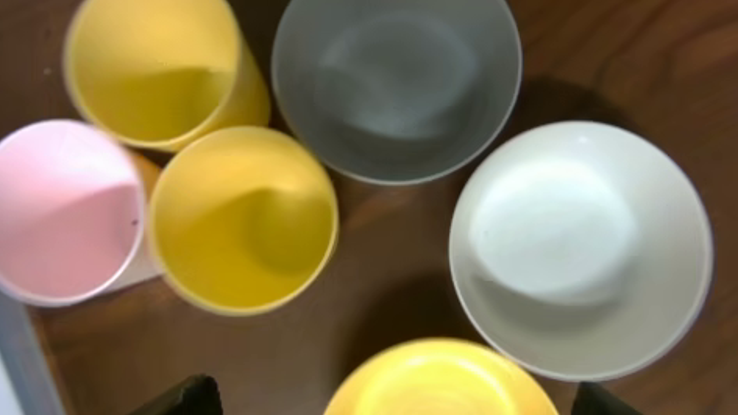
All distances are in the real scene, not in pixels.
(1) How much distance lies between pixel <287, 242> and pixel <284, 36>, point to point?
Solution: 4.3 inches
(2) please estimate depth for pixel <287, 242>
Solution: 11.3 inches
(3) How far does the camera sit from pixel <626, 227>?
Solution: 10.6 inches
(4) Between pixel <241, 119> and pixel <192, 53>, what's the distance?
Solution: 2.6 inches
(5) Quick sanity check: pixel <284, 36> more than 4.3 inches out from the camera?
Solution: yes
